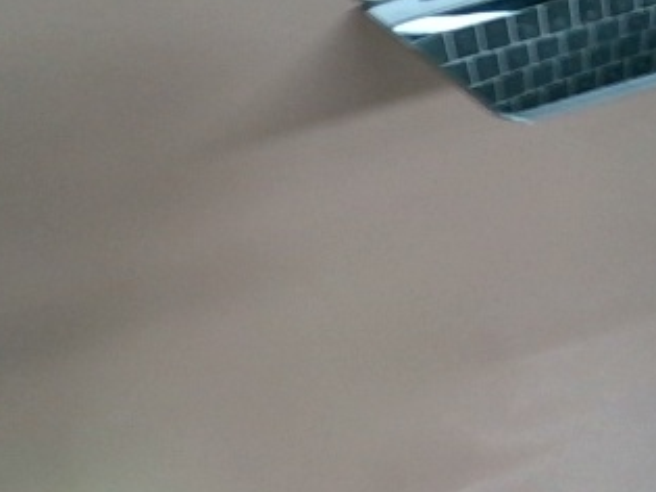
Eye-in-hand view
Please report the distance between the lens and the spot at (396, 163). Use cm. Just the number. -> 48.9
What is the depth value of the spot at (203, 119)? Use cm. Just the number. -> 45.4
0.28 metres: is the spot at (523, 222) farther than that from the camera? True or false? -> true
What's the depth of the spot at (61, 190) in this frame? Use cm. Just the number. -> 45.4
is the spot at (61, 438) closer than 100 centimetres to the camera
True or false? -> true
